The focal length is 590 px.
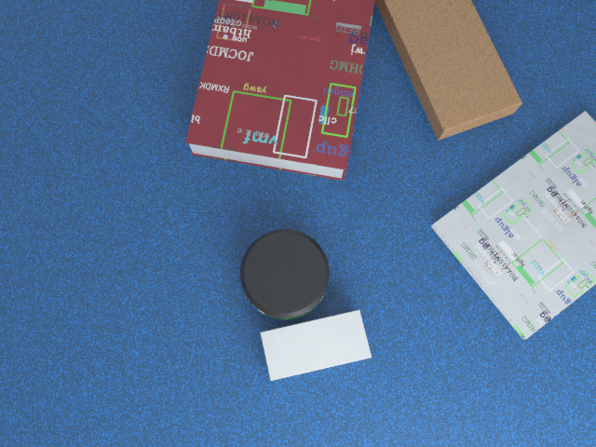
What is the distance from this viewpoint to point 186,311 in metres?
0.584

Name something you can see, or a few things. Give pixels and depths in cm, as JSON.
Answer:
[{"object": "can", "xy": [284, 274], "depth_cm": 55.8}, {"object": "book", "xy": [555, 223], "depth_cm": 59.8}, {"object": "block", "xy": [315, 345], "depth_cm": 54.9}]

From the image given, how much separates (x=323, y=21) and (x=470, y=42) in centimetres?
15.4

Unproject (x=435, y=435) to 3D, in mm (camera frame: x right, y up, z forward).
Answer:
(128, -198, 560)

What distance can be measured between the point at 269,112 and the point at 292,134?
33 millimetres

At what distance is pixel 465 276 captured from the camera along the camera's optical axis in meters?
0.595

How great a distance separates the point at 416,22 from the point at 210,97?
23.0 centimetres

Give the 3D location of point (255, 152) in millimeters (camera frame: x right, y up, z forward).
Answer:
(-42, 70, 585)

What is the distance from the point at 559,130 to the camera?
0.620 meters

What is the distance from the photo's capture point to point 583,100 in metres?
0.638

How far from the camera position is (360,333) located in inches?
21.71

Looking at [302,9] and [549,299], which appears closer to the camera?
[549,299]

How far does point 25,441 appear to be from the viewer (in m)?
0.555

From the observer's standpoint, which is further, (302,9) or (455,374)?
(302,9)

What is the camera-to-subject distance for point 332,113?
23.42 inches

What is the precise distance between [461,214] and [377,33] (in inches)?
8.71

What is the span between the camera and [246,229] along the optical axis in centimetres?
60.4
